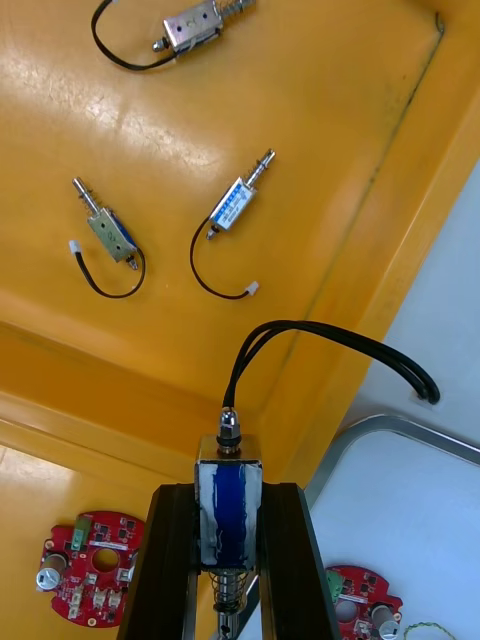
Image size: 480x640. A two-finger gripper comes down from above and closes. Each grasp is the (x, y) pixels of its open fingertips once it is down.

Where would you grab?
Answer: [[215, 176], [262, 214]]

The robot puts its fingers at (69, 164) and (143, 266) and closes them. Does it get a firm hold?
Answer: Yes

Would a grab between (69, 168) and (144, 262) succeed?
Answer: Yes

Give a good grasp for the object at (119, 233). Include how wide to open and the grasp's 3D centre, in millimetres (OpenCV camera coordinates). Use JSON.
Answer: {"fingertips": [[63, 158], [143, 275]], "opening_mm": 82, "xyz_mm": [-76, -55, 236]}

